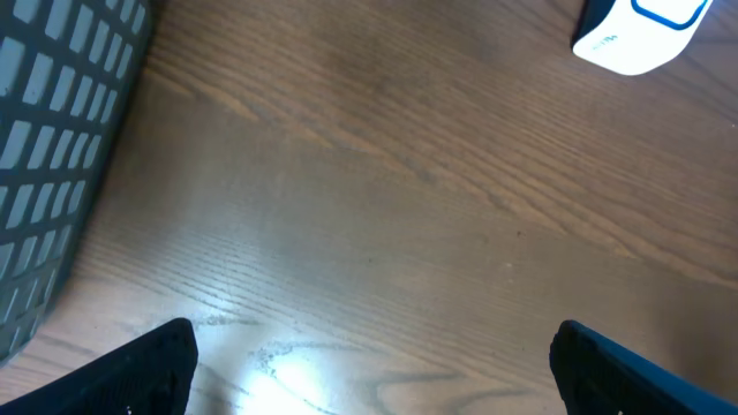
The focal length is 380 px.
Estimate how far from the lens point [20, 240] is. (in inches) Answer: 9.1 in
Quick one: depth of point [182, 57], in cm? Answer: 33.4 cm
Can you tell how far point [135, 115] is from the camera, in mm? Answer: 330 mm
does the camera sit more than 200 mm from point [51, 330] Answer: yes
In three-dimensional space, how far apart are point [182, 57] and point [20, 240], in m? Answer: 0.193 m
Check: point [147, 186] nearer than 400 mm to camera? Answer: yes
